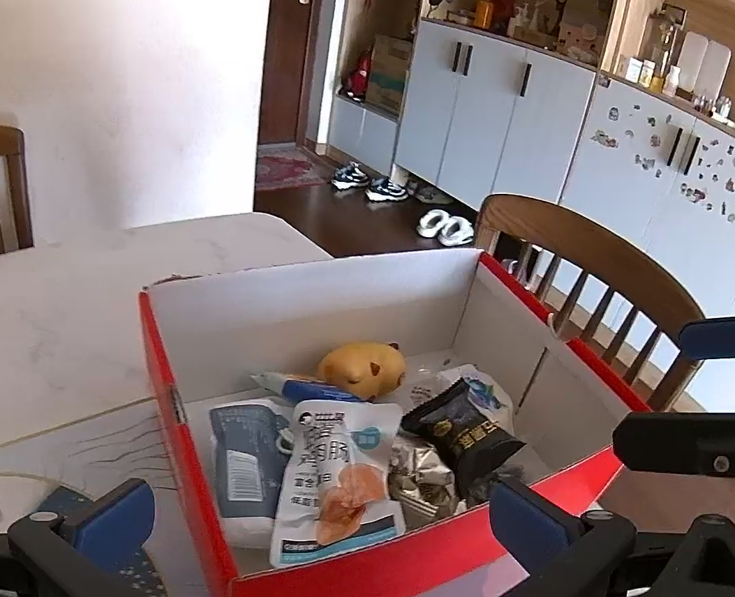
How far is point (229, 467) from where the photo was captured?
0.913 feet

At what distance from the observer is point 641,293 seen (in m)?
0.738

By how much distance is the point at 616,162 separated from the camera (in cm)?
175.9

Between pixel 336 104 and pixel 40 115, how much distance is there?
7.639ft

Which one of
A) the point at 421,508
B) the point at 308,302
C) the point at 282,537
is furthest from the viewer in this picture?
the point at 308,302

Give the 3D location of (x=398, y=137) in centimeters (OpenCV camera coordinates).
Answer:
(17.7, -86.9, 271.4)

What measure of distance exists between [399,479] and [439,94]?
2.398 meters

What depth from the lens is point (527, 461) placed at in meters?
0.389

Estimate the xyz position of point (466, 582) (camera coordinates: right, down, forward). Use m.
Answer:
(0.068, 0.182, 0.297)

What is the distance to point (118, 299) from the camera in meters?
0.478

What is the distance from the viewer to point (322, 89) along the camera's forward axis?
120.40 inches

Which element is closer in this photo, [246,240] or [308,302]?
[308,302]

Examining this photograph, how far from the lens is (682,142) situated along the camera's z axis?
4.984 feet

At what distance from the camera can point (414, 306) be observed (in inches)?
17.42

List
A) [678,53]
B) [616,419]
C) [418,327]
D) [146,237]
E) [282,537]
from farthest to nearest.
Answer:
[678,53] → [146,237] → [418,327] → [616,419] → [282,537]

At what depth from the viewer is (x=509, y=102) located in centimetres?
209.4

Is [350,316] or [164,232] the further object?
[164,232]

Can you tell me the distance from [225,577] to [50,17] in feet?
3.864

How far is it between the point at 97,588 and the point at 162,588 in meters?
0.247

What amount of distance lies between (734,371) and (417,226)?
1.652m

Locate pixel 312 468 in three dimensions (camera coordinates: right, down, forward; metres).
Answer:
(-0.032, 0.099, 0.292)

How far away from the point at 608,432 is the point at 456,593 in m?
0.154

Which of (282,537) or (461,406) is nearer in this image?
(282,537)
